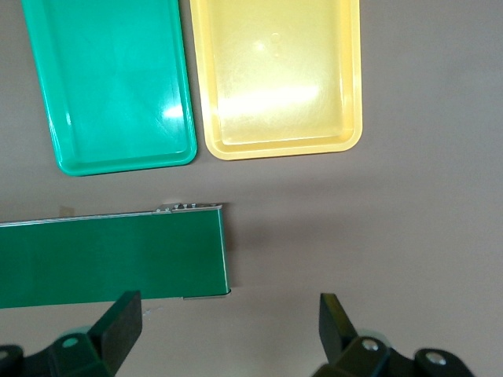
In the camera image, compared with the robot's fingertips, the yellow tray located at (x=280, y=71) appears higher.
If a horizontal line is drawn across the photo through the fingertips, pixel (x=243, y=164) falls above it.
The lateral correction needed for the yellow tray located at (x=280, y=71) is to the right.
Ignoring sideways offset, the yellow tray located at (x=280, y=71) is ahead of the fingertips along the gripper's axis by 382 millimetres.
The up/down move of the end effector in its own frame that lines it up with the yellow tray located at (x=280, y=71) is 220 millimetres up.
